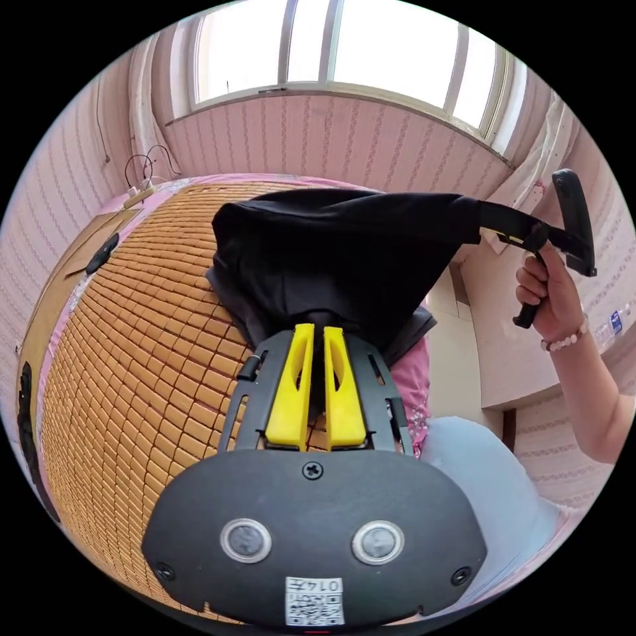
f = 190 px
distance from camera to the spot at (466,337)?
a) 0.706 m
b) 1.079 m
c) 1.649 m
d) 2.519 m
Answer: b
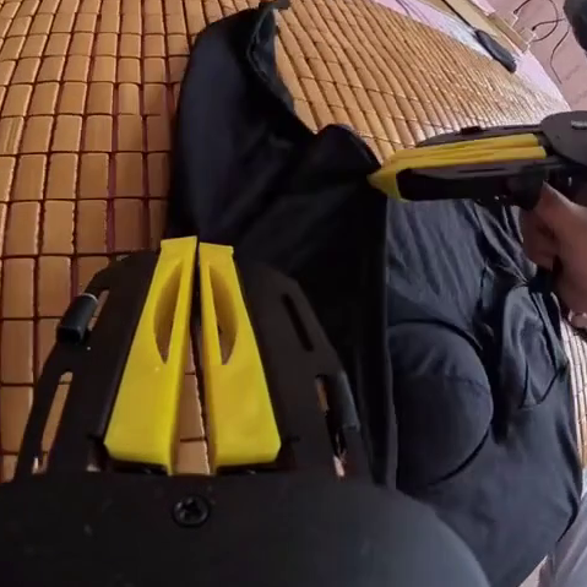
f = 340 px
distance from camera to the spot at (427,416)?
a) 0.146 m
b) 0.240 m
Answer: b
